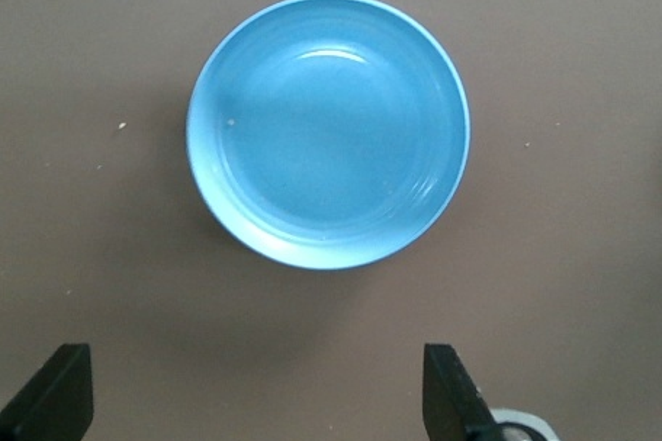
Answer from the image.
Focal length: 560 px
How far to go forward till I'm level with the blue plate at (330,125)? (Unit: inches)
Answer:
10.0 in.
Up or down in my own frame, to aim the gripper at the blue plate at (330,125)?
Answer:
Up.
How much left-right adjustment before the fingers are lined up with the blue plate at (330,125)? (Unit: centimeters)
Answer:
Right by 3.5 cm.
